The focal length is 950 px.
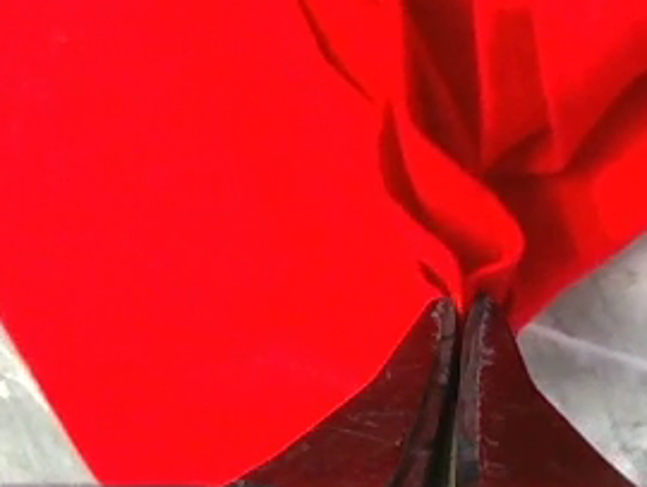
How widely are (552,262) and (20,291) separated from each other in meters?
0.17

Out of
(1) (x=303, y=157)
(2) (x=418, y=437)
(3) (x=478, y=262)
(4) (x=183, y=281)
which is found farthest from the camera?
(4) (x=183, y=281)

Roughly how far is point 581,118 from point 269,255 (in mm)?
92

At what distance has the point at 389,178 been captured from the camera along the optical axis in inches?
6.39

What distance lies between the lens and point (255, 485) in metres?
0.08

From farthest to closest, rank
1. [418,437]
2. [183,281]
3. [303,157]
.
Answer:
[183,281] → [303,157] → [418,437]

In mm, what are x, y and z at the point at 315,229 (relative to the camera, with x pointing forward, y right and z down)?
(202, -1, -3)

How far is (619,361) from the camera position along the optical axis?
16.7 centimetres

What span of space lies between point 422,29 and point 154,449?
149mm

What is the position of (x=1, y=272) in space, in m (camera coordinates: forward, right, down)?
(0.277, -0.086, 0.008)

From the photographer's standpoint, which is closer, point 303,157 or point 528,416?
point 528,416

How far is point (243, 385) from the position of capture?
0.23 metres

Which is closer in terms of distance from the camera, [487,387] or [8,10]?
[487,387]

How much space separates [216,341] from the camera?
0.23m

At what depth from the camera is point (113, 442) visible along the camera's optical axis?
0.891 feet

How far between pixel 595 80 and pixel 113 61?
128 millimetres

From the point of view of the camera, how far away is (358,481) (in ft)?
0.27

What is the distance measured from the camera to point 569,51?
0.441 feet

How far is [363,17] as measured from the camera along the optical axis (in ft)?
0.55

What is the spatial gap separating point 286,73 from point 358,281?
1.77 inches

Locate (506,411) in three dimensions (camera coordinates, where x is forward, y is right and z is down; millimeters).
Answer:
(97, 19, 17)
